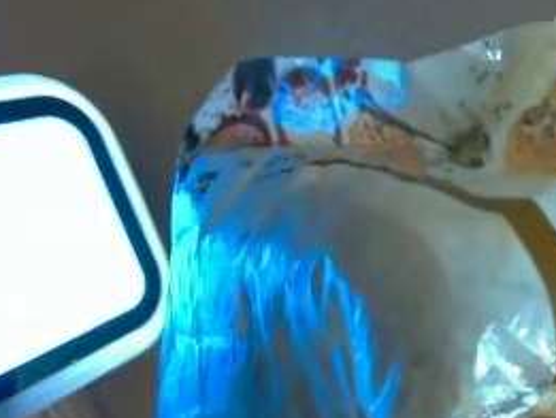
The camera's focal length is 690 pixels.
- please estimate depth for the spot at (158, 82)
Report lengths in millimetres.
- 274 millimetres.
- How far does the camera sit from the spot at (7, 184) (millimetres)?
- 198 millimetres.
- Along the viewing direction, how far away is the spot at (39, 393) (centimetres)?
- 18.9 centimetres.
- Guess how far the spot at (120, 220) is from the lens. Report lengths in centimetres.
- 21.8 centimetres.
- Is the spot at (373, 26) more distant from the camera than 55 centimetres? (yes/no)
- No.
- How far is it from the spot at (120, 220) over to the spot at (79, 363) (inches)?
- 1.7 inches.
